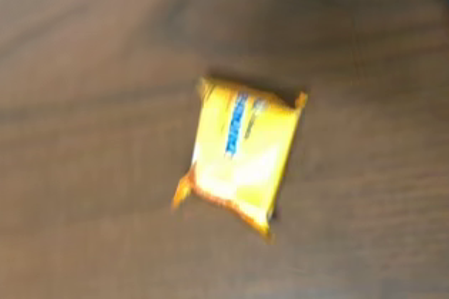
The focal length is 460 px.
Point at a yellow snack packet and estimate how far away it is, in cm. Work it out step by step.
Position in the image: (248, 121)
Endpoints: (221, 204), (253, 90)
Size in pixels = √((253 - 221)² + (204 - 90)²) = 118 px
Real size ≈ 6.1 cm
Distance from the camera = focal length × real size / size in pixels = 460 × 6.1 / 118 = 23.8 cm
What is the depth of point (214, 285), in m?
0.261
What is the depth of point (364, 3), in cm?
24.5
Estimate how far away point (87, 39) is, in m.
0.308
